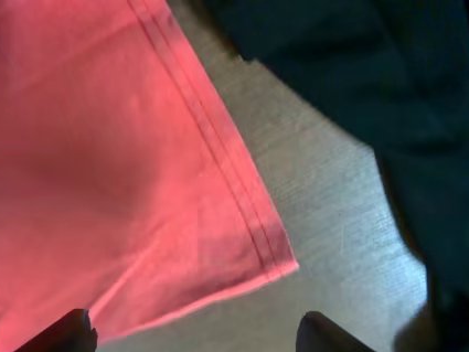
(1) If you faced the camera, which of your ears, left or right, would be nearer to the fabric at column 56, row 192?
Solution: Right.
(2) Would cropping away the right half of this picture keep the part of the fabric at column 56, row 192 in view?
Solution: Yes.
